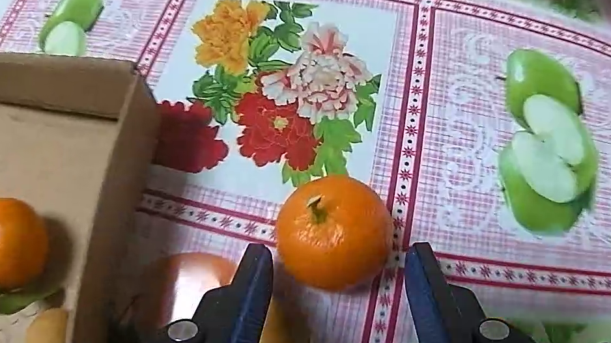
Looking through the camera, which side of the round tangerine seen at (335, 232) does the dimpled orange seen at (8, 251) not sit on, right or left?
Answer: Right.
If the shallow cardboard box seen at (133, 140) were pushed directly toward the centre of the photo, which way would it move in the image, left or right?
Answer: Right.
If a crop box centered on the dimpled orange seen at (8, 251) were slid until it was centered on the round tangerine seen at (335, 232), would it slide right or left?
Answer: Right.
Of the right or left border of the picture, which does the shallow cardboard box seen at (133, 140) sit nearer to?
Answer: Left.
